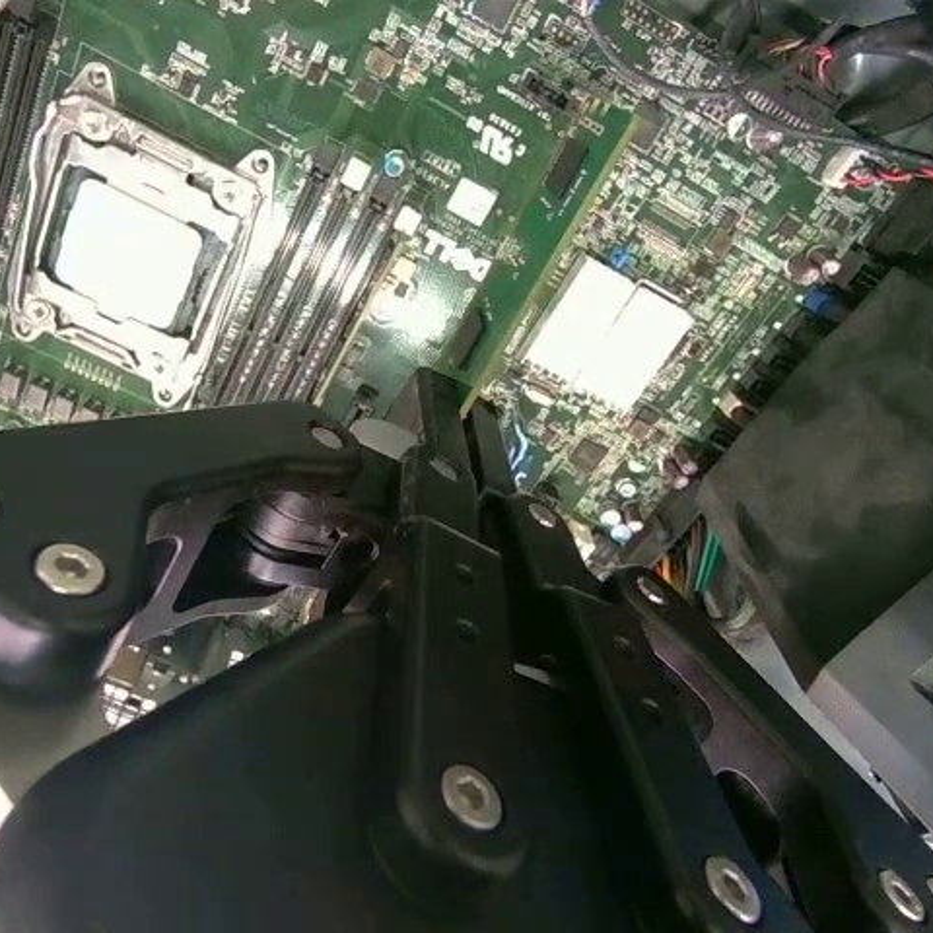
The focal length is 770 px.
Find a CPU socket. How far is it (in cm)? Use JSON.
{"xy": [129, 271], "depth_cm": 26.4}
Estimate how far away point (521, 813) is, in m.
0.065
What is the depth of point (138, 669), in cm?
32.9
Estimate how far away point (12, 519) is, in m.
0.073
